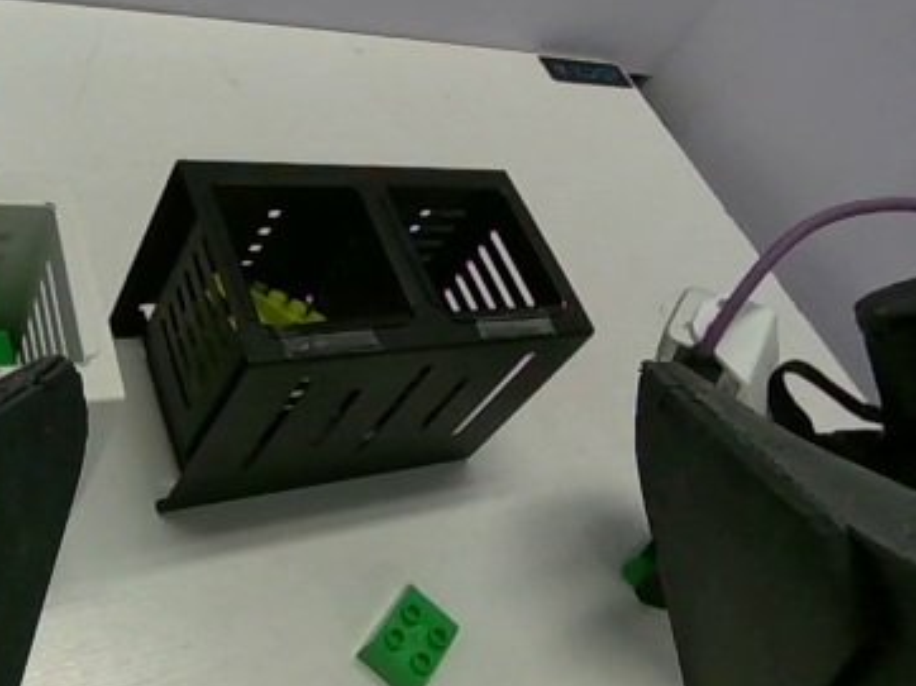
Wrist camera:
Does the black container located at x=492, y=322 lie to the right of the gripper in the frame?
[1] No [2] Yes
2

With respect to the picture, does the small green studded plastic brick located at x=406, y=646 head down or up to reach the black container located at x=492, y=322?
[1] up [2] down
1

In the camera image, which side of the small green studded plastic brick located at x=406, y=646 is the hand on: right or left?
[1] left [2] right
1

